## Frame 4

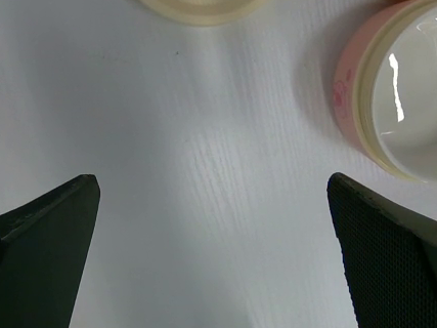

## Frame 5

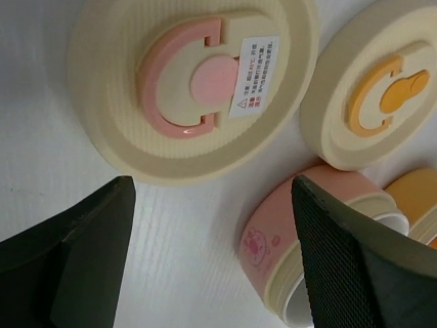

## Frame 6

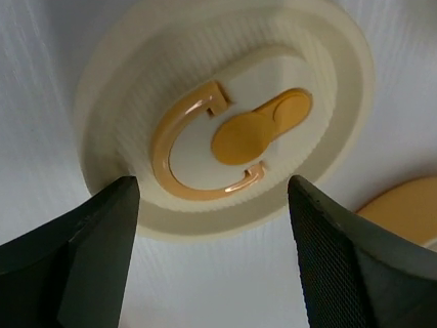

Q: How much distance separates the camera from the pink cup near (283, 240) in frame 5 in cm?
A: 25.1 cm.
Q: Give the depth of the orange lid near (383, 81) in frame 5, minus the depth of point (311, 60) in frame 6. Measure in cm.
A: 9.4 cm.
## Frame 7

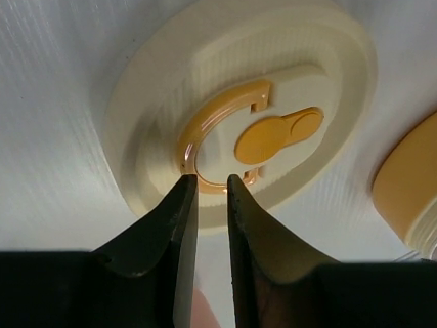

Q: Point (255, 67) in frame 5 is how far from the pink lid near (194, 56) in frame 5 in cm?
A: 3.2 cm.
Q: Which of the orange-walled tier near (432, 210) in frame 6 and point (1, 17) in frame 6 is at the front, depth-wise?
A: Point (1, 17) in frame 6.
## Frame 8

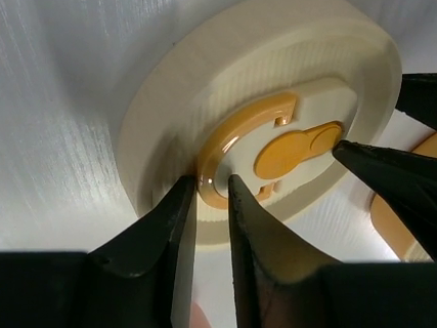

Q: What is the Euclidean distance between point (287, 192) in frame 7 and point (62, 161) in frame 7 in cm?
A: 10.7 cm.
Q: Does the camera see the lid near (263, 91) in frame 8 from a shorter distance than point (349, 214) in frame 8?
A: Yes.
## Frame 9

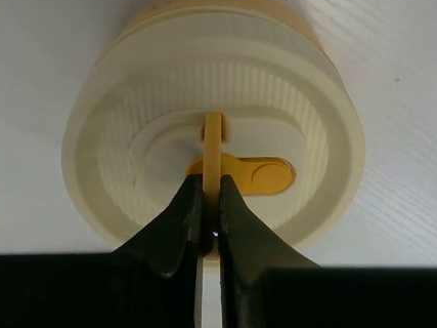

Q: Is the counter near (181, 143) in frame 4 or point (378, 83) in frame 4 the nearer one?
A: Point (378, 83) in frame 4.
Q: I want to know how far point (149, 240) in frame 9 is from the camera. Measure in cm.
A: 8.7 cm.
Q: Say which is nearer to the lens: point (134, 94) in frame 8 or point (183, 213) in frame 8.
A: Point (183, 213) in frame 8.
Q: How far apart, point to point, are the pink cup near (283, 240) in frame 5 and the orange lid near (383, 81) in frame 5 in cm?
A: 11.2 cm.
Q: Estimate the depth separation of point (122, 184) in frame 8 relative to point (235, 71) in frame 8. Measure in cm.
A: 3.7 cm.
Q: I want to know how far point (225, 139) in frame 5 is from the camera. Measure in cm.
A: 20.4 cm.
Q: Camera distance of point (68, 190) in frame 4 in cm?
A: 12.4 cm.
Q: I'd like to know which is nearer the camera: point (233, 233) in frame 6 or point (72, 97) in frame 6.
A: Point (72, 97) in frame 6.
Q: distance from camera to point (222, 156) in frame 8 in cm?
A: 14.1 cm.
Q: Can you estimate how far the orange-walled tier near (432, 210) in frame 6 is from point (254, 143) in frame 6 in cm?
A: 14.0 cm.
